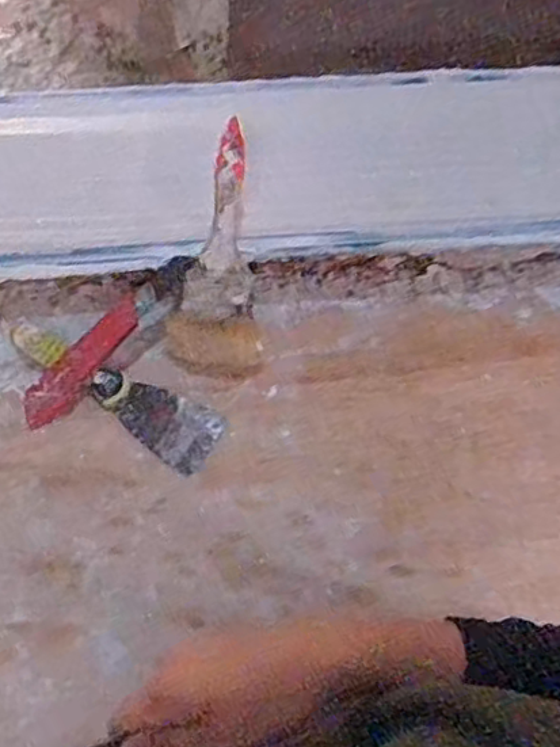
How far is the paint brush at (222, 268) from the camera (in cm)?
64.6
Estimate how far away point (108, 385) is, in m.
0.65
